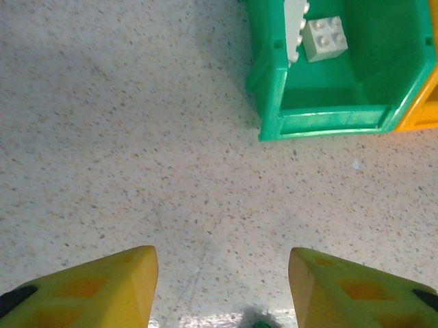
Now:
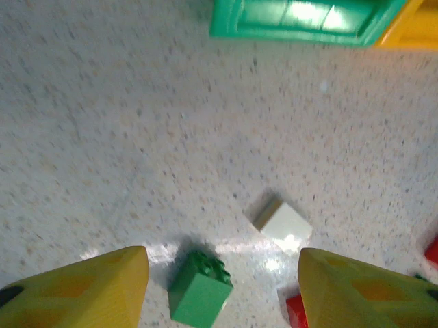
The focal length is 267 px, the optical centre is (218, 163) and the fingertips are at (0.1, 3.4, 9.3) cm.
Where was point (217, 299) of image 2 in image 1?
out of view
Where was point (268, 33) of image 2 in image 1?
[304, 134]
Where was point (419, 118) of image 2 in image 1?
out of view
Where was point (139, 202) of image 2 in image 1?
[208, 278]
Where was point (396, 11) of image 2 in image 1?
[407, 106]
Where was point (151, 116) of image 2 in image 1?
[215, 204]
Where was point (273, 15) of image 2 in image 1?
[306, 121]
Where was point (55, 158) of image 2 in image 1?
[143, 244]
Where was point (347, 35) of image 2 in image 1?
[368, 127]
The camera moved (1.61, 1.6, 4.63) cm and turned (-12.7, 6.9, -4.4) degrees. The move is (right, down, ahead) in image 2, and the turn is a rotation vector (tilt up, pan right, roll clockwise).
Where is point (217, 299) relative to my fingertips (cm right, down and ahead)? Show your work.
Same point in image 1: out of view, so can't triangulate
Depth by eye ≈ 19.0 cm
Right of the camera = (x - centre x) · depth / focal length = (217 - 218) · 19.0 / 267 = -0.1 cm
Down from the camera = (y - centre y) · depth / focal length = (299 - 163) · 19.0 / 267 = 9.7 cm
From the fingertips = (right, down, depth) - fingertips = (-0.1, 9.7, 19.0) - (0.1, 3.4, 9.3) = (-0.2, 6.3, 9.7) cm
If I closed now, would that point be between the fingertips? no
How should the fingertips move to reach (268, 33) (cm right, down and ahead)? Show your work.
Same point in image 1: (304, 134)
Lens distortion: small
Corrected for the turn = (304, 134) rotated by (12.7, -6.9, 4.4) degrees = (277, 79)
Disparity in y = 79 - 33 = 46 px
Pixels from centre = 79 - 163 = -84 px
Depth = (focal length · move down - pixels from centre · move ahead) / disparity = (267 · 1.6 - (-84) · 4.63) / 46 = (427.2 - (-388.92)) / 46 = 816.12 / 46 = 17.7 cm
Right of the camera = (x - centre x) · depth / focal length = (268 - 218) · 17.7 / 267 = 3.3 cm
Down from the camera = (y - centre y) · depth / focal length = (33 - 163) · 17.7 / 267 = -8.6 cm
From the fingertips = (right, down, depth) - fingertips = (3.3, -8.6, 17.7) - (0.1, 3.4, 9.3) = (3.2, -12.0, 8.4) cm
If I closed now, would that point be between the fingertips? no
